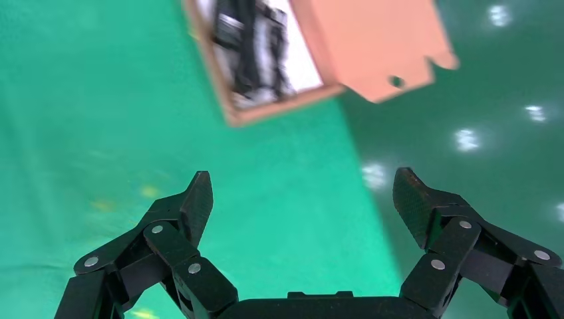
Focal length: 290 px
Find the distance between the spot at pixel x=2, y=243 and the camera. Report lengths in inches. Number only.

12.8

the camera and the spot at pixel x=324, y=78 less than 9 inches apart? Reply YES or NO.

NO

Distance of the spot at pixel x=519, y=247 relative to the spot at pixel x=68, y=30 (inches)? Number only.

19.7

